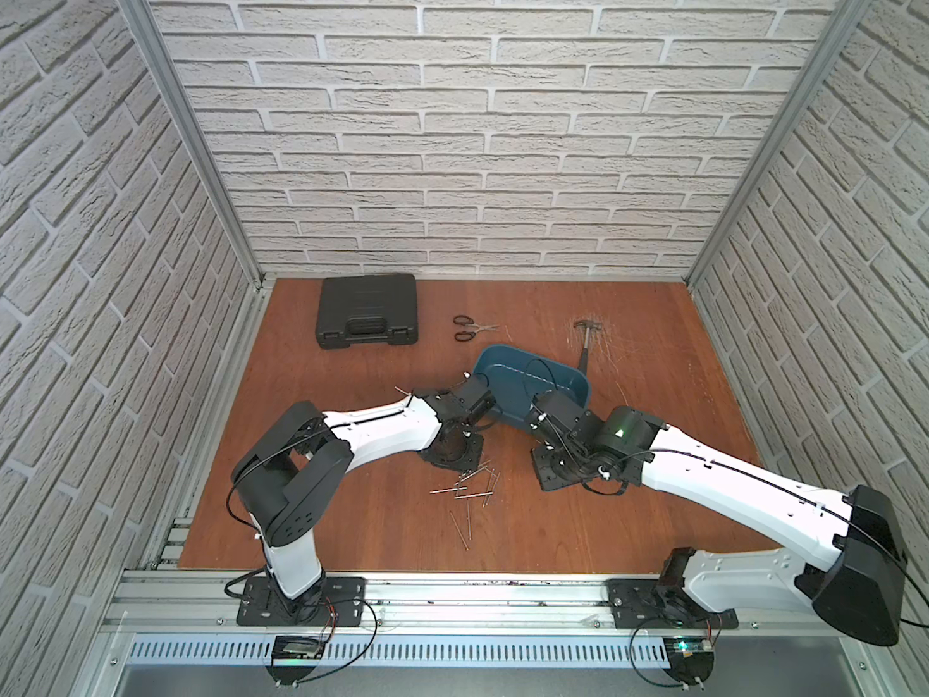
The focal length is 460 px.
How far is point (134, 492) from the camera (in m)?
0.801
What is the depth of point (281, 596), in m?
0.615
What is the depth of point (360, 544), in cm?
81.8
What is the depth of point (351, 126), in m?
0.947
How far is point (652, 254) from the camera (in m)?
1.216
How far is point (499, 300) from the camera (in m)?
1.191
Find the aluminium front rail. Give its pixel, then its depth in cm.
(455, 608), 76.8 cm
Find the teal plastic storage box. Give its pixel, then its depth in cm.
(516, 377), 104.1 cm
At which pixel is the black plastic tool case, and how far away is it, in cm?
(354, 308), 110.5 cm
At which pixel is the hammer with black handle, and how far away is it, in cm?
(589, 326), 112.2 cm
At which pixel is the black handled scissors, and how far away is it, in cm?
(463, 335), 111.1 cm
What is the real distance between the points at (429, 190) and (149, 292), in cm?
60.5
